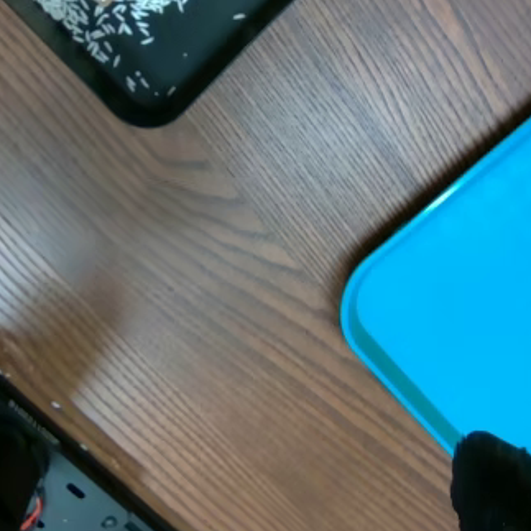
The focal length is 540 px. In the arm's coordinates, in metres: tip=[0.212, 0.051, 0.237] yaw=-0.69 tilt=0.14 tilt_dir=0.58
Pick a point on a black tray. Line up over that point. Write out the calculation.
Black tray: pixel (198, 33)
Going straight down, the gripper lands at: (185, 192)
Gap right in the image ≈ 0.007 m
Gap up in the image ≈ 0.092 m
Image right, in the arm's axes = (cos(yaw), sin(yaw)) = (cos(-0.69), sin(-0.69)) = (0.771, -0.637)
Image up, in the arm's axes = (-sin(yaw), cos(yaw)) = (0.637, 0.771)
Move = gap right × image right + gap up × image up = 0.007 × (0.771, -0.637) + 0.092 × (0.637, 0.771) = (0.064, 0.066) m
Target = tip + move = (0.212, 0.051) + (0.064, 0.066) = (0.276, 0.117) m
Distance to move = √(0.064² + 0.066²) = 0.092 m
Lined up to begin with (within 0.02 m)? 0.092 ≥ 0.02, so no
